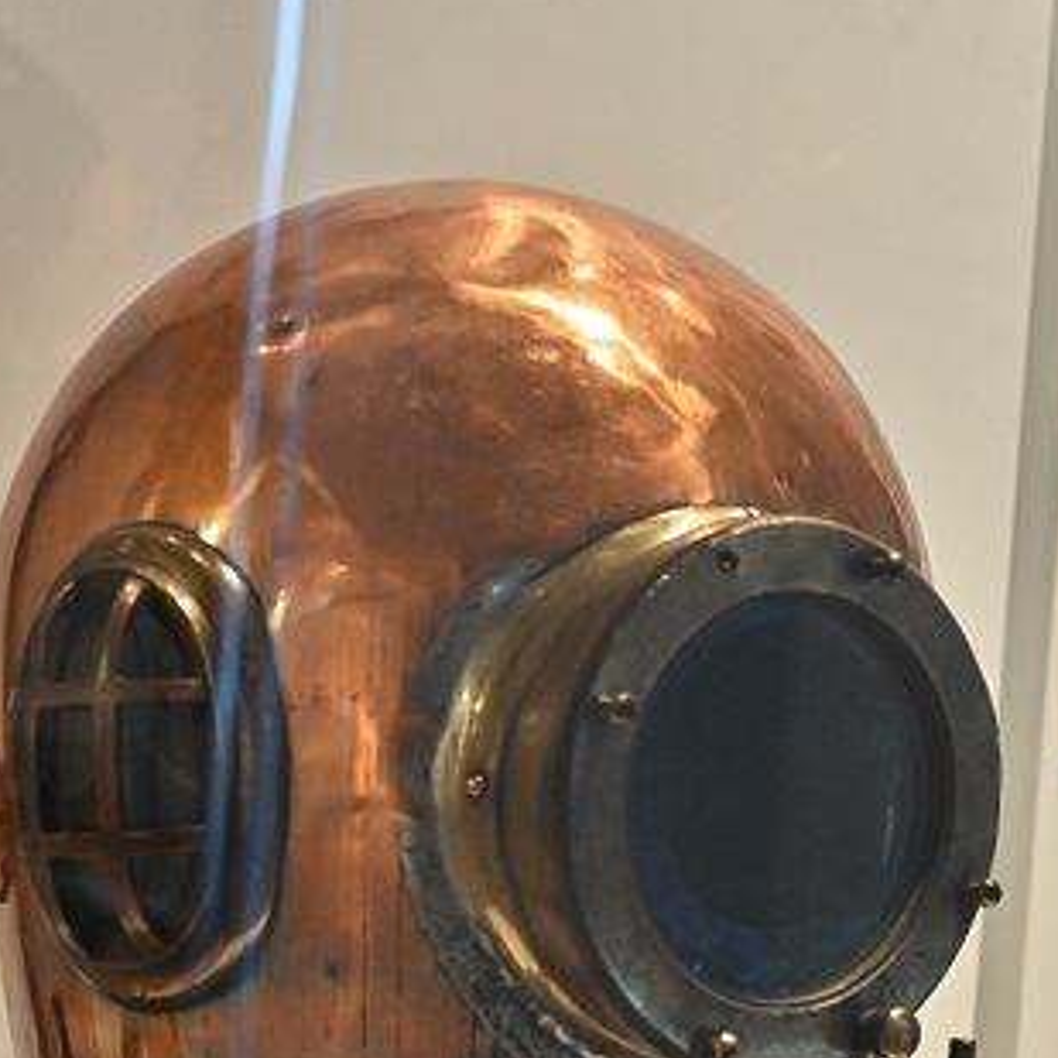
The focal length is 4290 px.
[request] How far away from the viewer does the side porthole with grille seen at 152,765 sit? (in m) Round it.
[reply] 1.33 m
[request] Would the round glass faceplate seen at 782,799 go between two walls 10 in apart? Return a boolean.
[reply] true
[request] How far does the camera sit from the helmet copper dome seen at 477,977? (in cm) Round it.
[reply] 133 cm
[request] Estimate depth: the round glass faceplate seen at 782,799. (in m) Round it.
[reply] 1.35 m
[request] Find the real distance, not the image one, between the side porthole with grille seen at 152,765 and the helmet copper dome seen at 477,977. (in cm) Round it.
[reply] 12 cm
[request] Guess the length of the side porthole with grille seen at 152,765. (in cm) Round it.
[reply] 15 cm
